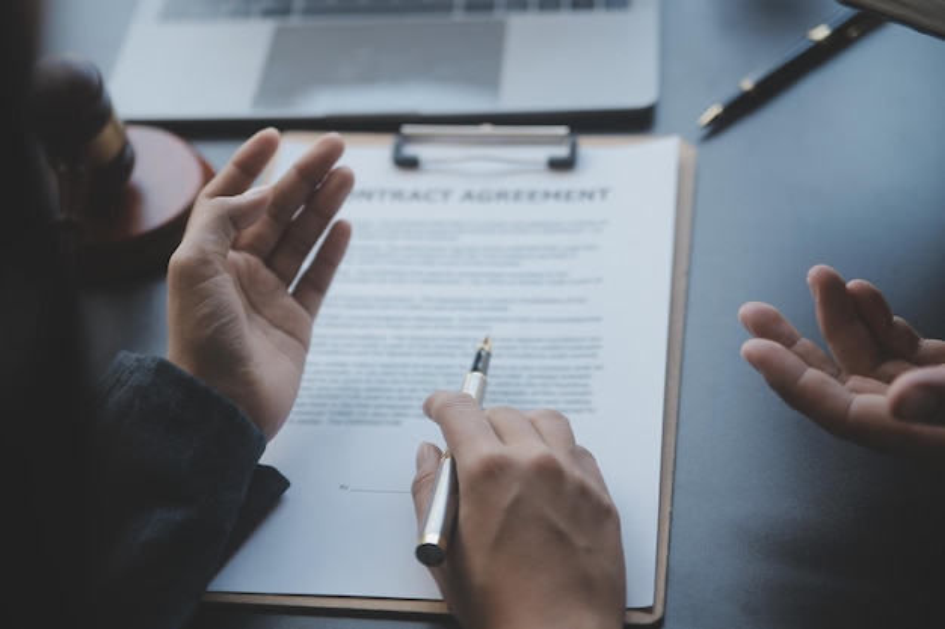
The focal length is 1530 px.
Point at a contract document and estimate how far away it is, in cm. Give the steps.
Position in the image: (427, 337)
Edge pixels: (246, 590), (677, 142)
Size in the image = sqrt((677 - 246)**2 + (590 - 142)**2) = 622 px
True size ~ 31.4 cm
Depth = focal length * true size / size in the image = 1530 * 31.4 / 622 = 77.2 cm
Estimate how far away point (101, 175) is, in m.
0.805
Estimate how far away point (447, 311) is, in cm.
78.4
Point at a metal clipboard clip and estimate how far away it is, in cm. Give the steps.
Position in the image: (486, 145)
Edge pixels: (394, 144), (575, 147)
Size in the image = sqrt((575 - 394)**2 + (147 - 144)**2) = 181 px
True size ~ 10.2 cm
Depth = focal length * true size / size in the image = 1530 * 10.2 / 181 = 86.2 cm
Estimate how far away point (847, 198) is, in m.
0.805
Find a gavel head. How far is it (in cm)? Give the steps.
Position in the image: (80, 127)
Edge pixels: (50, 56), (113, 202)
Size in the image = sqrt((113 - 50)**2 + (202 - 56)**2) = 159 px
True size ~ 8.0 cm
Depth = focal length * true size / size in the image = 1530 * 8.0 / 159 = 77.0 cm
